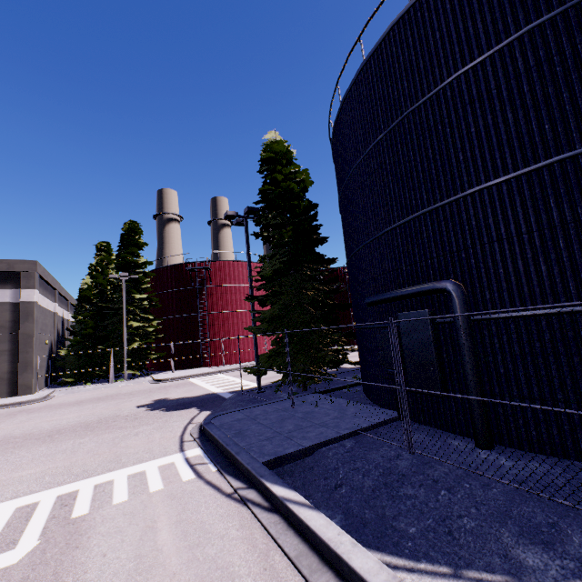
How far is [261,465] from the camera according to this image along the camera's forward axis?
6559 mm

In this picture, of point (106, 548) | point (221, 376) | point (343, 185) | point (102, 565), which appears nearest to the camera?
point (102, 565)

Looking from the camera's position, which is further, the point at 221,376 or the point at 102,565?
the point at 221,376

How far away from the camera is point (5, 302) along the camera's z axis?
2331cm

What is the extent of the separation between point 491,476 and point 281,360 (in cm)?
928

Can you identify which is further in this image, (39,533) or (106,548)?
(39,533)

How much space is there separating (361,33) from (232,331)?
94.6 ft

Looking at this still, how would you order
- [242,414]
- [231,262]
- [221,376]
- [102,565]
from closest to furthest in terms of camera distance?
[102,565] → [242,414] → [221,376] → [231,262]

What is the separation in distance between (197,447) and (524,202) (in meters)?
10.7

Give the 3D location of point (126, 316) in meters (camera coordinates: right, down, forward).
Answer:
(-17.12, 2.61, 30.34)

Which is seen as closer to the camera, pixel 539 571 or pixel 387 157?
pixel 539 571

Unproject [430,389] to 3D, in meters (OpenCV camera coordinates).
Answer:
(3.80, 2.68, 7.91)

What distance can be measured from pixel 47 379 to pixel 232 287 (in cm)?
2007

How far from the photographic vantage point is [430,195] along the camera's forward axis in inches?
319

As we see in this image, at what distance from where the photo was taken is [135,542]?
483 centimetres

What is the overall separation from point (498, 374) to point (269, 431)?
20.7ft

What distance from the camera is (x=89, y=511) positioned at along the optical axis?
19.3 feet

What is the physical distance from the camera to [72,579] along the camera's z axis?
4168 mm

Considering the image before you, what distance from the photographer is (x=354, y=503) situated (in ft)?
17.9

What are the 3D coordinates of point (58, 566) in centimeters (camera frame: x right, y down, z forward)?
(-355, 421, 444)

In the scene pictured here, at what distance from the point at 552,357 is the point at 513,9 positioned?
7.84 metres

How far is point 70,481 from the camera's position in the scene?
24.1 ft

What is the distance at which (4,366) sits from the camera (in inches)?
893
